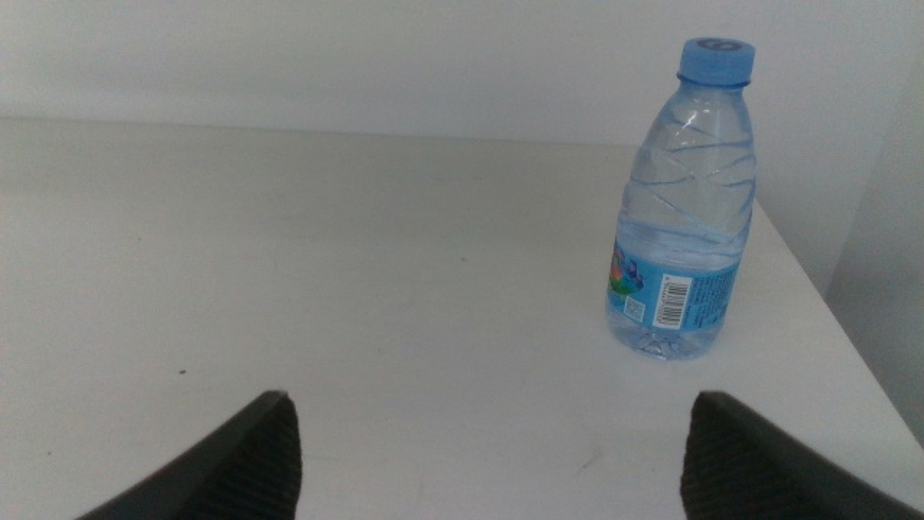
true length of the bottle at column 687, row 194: 165 mm
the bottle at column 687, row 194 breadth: 60 mm
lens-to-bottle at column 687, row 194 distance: 316 mm
